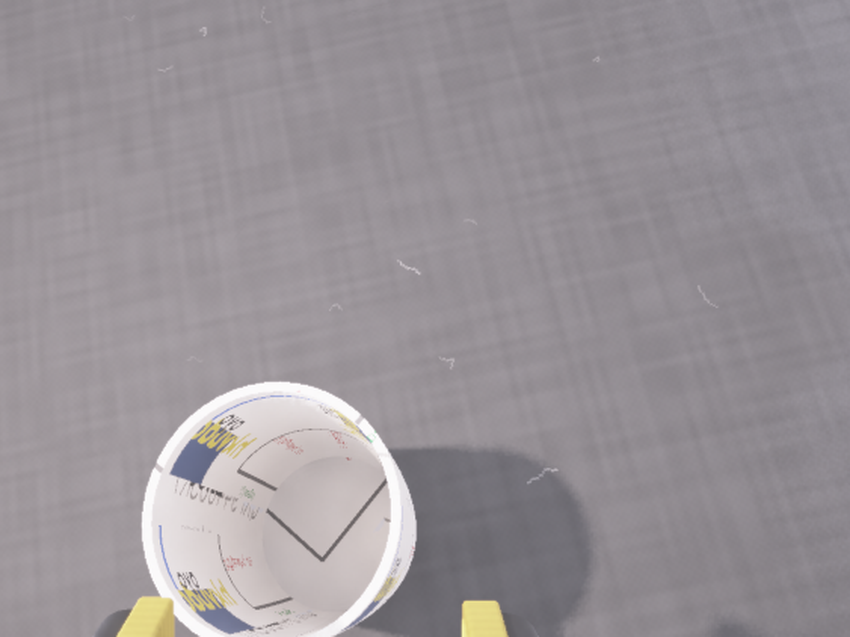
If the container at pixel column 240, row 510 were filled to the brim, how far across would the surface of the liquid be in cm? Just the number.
5.6

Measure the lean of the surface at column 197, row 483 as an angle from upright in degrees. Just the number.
1

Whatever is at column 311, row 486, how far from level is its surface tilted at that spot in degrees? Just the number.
0

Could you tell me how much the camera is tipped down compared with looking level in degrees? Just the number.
73

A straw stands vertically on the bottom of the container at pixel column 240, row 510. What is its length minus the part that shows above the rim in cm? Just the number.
9.5

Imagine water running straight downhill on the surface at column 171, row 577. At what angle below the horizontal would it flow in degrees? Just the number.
89

